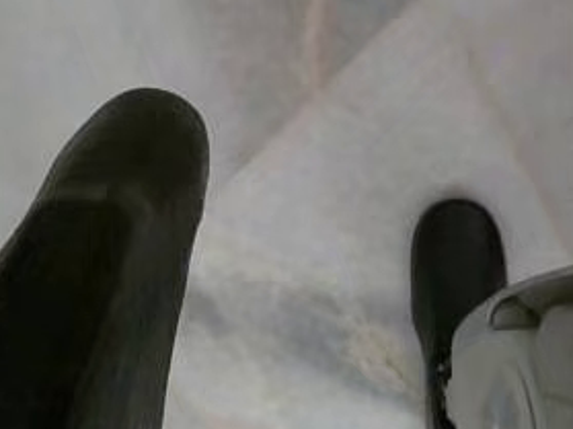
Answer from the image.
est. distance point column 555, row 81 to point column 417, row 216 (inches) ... 5.6
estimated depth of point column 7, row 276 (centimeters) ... 6.8
